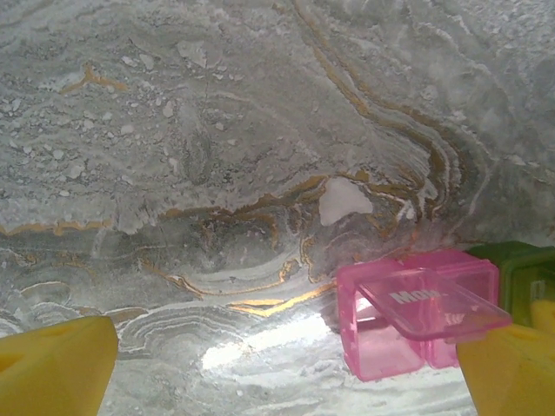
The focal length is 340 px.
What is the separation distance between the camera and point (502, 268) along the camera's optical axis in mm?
122

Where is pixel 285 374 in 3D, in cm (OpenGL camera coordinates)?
(0.3, -7.0, -14.3)

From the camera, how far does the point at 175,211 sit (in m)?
0.125

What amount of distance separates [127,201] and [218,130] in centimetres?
4.2

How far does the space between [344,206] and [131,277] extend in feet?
0.280

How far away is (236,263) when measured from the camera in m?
0.132

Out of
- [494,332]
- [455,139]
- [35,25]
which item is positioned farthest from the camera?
[455,139]

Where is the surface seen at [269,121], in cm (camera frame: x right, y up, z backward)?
(-0.3, 3.2, -12.4)

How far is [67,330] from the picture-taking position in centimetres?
7.8

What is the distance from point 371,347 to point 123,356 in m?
0.095

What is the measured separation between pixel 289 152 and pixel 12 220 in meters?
0.100

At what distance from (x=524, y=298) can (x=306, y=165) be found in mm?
94

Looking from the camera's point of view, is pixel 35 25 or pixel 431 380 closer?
pixel 35 25

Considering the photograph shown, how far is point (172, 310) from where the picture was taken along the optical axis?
0.131 metres

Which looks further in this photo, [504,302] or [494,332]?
[504,302]

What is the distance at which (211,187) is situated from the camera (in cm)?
12.6

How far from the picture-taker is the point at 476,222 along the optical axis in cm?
14.3

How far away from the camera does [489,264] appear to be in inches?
4.83

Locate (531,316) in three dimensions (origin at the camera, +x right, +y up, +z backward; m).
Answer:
(0.092, -0.039, -0.121)

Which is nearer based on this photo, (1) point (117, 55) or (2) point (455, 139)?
(1) point (117, 55)

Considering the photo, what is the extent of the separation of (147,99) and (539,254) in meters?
0.153

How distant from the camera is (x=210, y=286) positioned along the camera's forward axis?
0.132 metres

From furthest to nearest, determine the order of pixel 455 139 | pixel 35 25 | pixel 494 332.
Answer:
pixel 455 139 → pixel 35 25 → pixel 494 332
